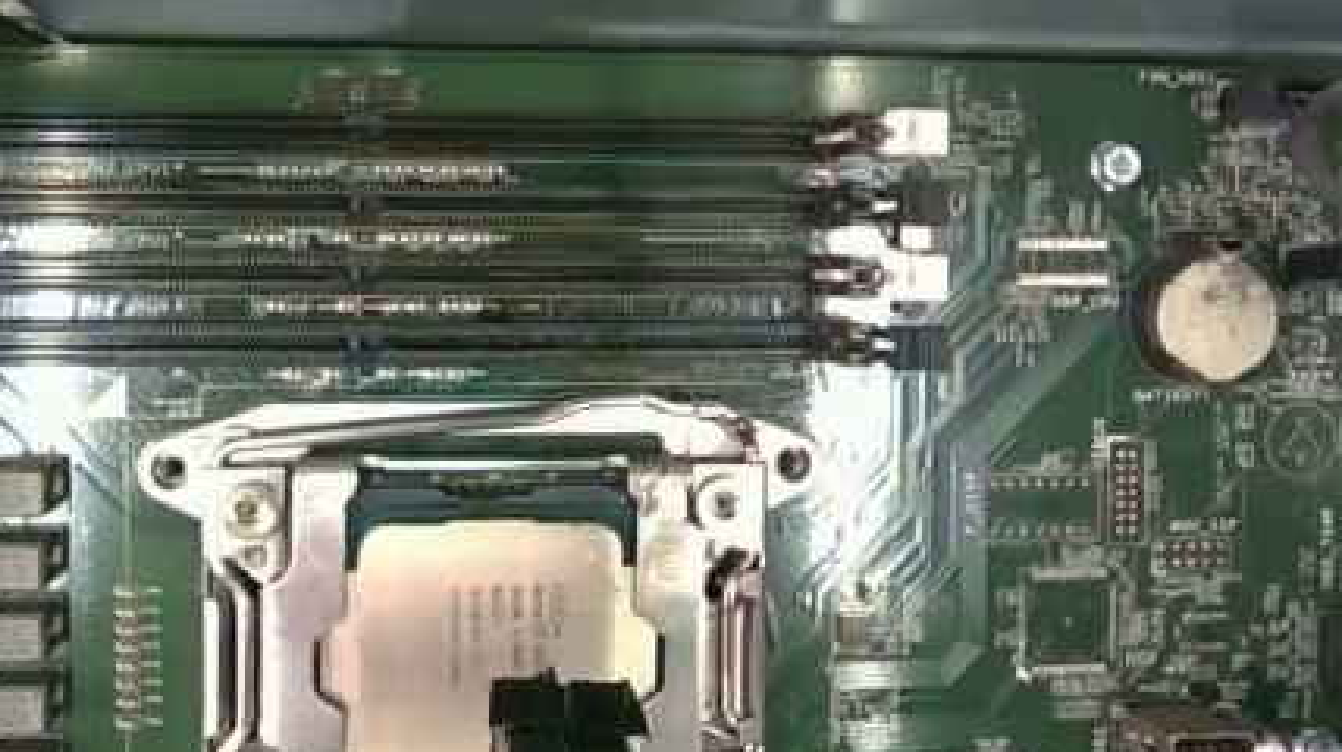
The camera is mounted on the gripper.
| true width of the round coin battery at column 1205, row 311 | 24 millimeters |
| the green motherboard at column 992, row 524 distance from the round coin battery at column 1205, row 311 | 47 millimeters |
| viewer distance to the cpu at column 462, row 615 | 181 millimeters |
